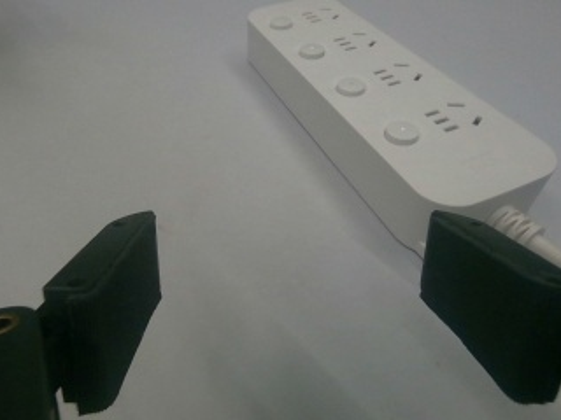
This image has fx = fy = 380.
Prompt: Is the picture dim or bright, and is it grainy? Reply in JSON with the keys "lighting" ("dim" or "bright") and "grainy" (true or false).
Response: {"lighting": "dim", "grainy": true}

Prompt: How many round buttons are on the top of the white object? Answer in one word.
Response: Four

Prompt: How far off is the spot at pixel (174, 338) from whoever took this picture?
Response: Roughly 5.6 in from the viewpoint.

Prompt: depth from camera for the strip at pixel (393, 112)
Response: Somewhere near 7.2 in.

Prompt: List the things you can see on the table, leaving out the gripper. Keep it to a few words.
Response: A white power strip with its cord

Prompt: Let me know the depth of the spot at pixel (446, 62).
Response: That's 10.9 in.

Prompt: Depth reading at the spot at pixel (111, 133)?
Response: Around 8.7 in.

